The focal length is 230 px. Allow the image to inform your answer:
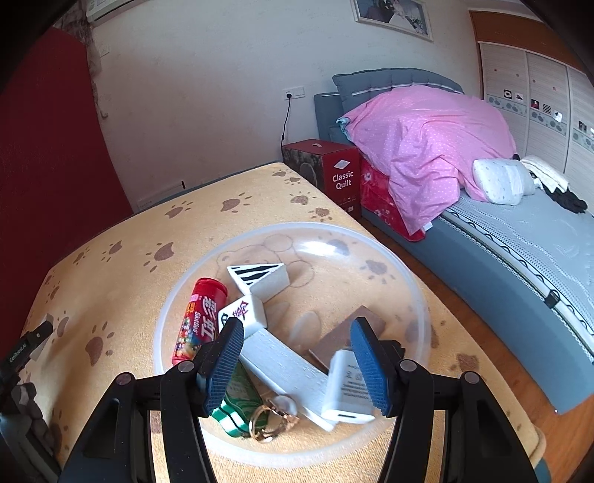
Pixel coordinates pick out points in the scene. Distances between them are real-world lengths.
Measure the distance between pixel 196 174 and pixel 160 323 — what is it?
5.118 feet

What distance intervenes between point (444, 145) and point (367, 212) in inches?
28.18

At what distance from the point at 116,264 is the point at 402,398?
42.6 centimetres

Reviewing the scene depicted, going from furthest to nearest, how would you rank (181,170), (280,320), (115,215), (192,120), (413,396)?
(181,170) → (192,120) → (115,215) → (280,320) → (413,396)

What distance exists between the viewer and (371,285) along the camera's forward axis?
21.4 cm

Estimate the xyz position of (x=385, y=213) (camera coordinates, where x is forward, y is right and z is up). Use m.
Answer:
(1.248, 0.509, 0.284)

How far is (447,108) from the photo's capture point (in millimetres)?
872

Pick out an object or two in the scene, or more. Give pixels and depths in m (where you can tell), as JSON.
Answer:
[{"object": "green key fob", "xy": [239, 405], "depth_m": 0.117}, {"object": "bed", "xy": [519, 237]}, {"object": "striped wedge", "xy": [260, 278], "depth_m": 0.197}, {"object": "mahjong tile", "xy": [243, 315]}, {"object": "white adapter", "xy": [347, 388], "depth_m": 0.116}, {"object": "bowl", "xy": [260, 232], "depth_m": 0.248}]

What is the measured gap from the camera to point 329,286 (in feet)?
0.72

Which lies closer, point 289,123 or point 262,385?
point 262,385

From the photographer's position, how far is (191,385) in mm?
66

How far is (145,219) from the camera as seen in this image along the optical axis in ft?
1.34

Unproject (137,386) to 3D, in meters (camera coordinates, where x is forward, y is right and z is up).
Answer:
(0.061, -0.061, -0.047)

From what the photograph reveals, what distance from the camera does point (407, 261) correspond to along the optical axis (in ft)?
3.83

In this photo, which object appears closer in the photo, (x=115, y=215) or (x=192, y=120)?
(x=115, y=215)

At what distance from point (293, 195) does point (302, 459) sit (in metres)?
0.36

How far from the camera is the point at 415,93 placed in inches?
40.75

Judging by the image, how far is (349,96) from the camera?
127.2cm
